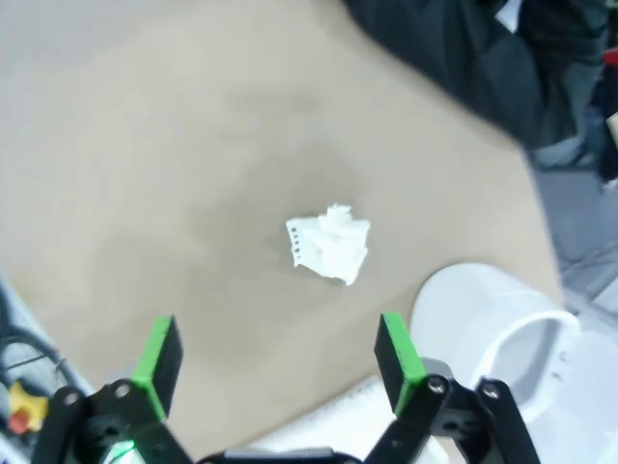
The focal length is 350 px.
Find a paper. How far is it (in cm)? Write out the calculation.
Position in the image: (329, 242)
Endpoints: (286, 223), (366, 252)
Size in pixels = √((366 - 286)² + (252 - 223)²) = 85 px
Physical size ≈ 8.2 cm
Depth = focal length × physical size / size in pixels = 350 × 8.2 / 85 = 33.8 cm
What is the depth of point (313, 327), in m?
0.364
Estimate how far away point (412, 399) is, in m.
0.089
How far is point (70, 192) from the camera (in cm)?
29.5
